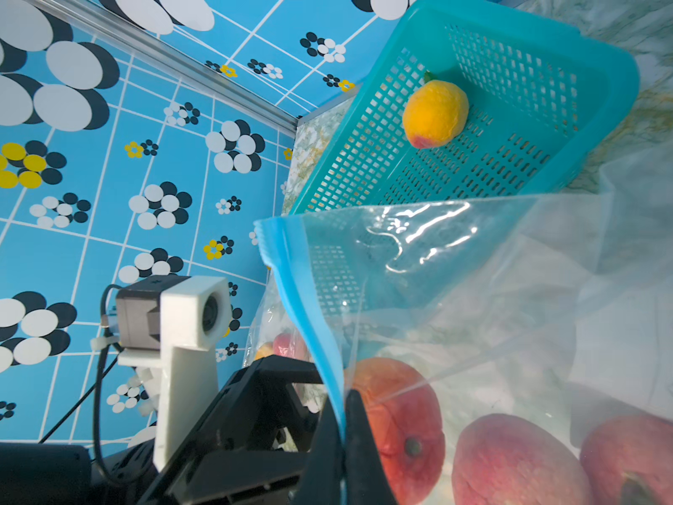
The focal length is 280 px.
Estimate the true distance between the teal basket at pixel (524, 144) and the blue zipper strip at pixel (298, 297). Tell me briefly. 32.9 cm or so.
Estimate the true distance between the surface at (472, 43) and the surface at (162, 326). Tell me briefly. 35.7 cm or so.
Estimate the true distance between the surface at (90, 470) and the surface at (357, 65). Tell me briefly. 60.7 cm or so.
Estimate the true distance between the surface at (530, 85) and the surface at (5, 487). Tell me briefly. 42.7 cm or so.
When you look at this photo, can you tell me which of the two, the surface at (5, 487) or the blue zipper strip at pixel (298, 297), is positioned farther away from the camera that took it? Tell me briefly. Farther: the surface at (5, 487)
